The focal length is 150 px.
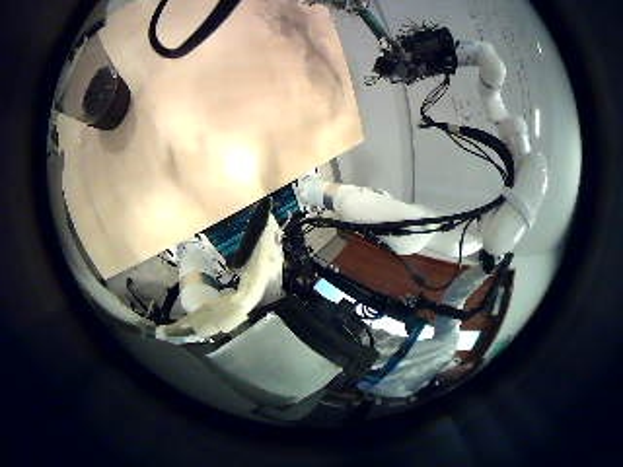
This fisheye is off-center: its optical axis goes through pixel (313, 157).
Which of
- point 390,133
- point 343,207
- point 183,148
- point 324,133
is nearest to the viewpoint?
point 183,148

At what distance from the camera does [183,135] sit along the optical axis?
0.865 ft

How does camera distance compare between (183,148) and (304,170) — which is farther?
(304,170)

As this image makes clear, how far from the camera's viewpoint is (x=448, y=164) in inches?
31.39

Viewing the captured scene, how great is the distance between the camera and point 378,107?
3.432 ft

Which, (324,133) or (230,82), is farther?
(324,133)

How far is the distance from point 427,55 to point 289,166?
20.67 inches

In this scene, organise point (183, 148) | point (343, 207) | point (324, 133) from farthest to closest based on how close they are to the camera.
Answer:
point (324, 133), point (343, 207), point (183, 148)

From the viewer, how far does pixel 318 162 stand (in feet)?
1.782

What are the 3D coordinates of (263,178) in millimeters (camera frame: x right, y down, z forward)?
(-142, 57, 405)

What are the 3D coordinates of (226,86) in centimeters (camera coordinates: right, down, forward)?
(-22.4, -18.4, 32.1)

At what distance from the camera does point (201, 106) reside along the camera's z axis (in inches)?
11.23

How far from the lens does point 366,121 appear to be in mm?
1160

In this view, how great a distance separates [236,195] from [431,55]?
65.1 cm

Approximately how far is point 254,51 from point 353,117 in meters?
0.509

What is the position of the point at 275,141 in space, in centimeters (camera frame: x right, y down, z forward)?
(-11.3, -5.0, 42.5)

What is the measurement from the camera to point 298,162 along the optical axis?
0.485 metres

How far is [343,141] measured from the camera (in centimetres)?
63.9

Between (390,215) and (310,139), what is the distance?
34.8 cm

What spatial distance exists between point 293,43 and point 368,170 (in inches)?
46.88

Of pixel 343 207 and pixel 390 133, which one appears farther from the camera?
pixel 390 133

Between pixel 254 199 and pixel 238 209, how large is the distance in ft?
0.167

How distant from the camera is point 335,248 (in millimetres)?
1649
